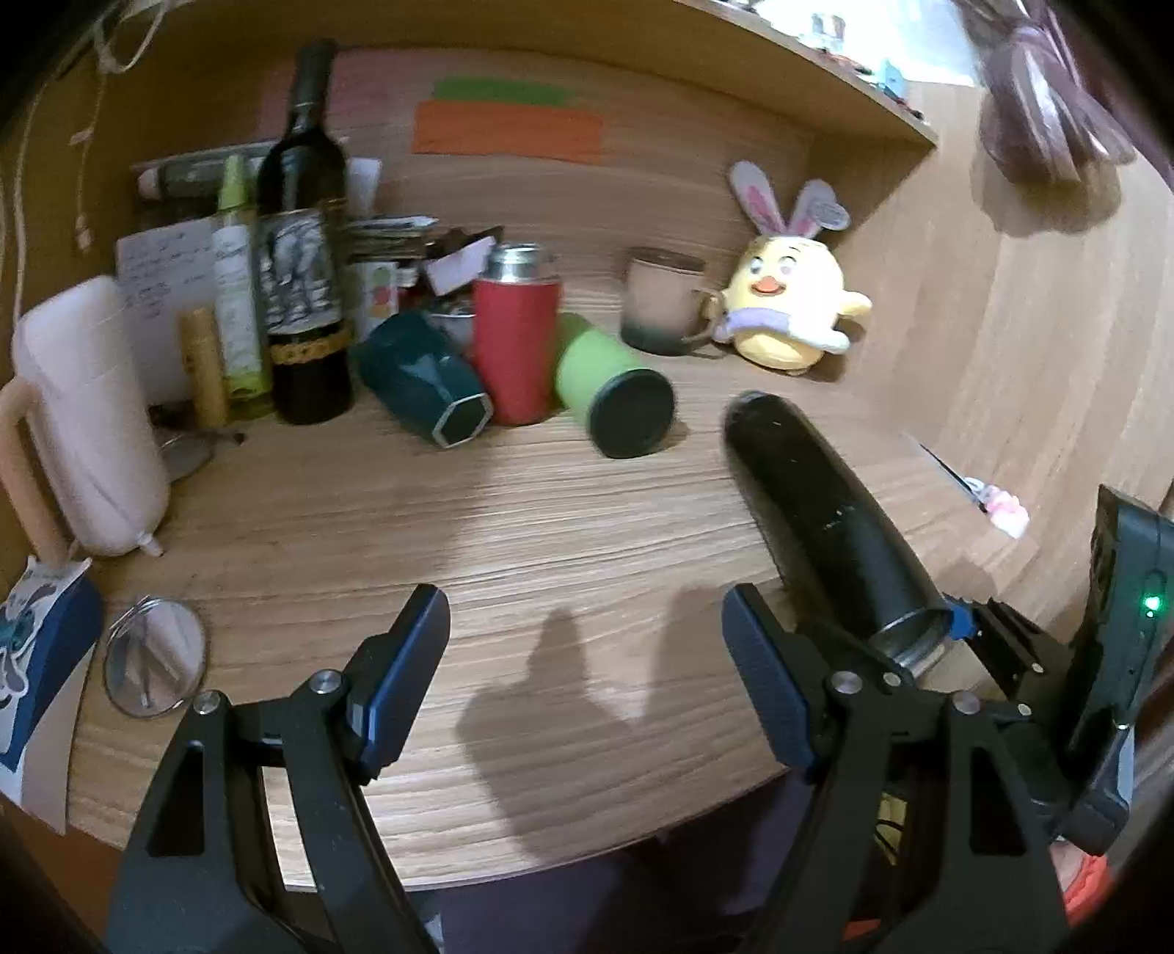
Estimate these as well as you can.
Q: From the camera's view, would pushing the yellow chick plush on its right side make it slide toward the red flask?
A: Yes
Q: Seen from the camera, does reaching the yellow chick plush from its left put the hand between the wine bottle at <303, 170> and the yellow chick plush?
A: Yes
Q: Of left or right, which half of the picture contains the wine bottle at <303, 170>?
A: Left
